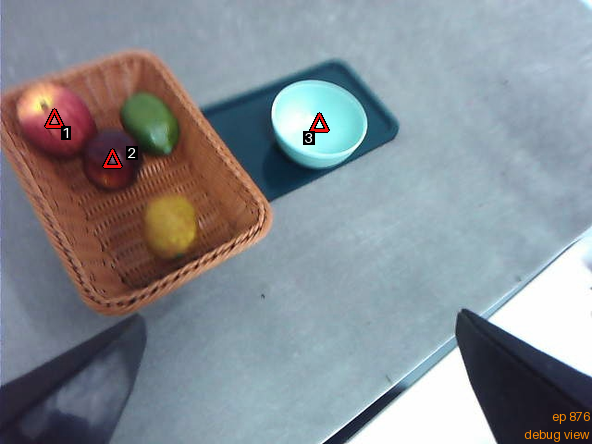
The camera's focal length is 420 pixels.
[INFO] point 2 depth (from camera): 435 millimeters
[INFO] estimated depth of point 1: 431 millimeters
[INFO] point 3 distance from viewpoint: 583 millimeters
